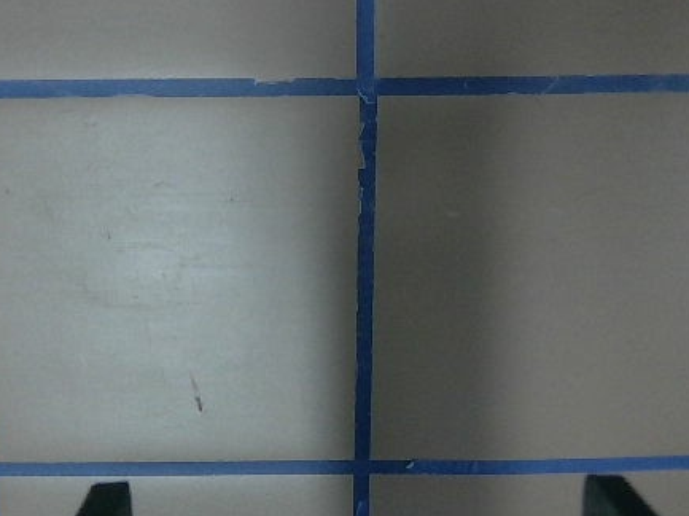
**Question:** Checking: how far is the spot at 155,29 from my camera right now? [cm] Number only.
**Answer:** 40.0

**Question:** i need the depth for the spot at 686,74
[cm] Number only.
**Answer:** 42.6

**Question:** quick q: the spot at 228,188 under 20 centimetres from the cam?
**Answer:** no

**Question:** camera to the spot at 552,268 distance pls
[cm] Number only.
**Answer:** 45.2

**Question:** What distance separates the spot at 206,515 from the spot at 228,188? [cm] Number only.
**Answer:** 21.7

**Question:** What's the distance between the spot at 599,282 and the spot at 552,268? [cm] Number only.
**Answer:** 3.0

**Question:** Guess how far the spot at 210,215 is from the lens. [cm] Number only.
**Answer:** 43.0

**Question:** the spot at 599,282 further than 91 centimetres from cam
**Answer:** no

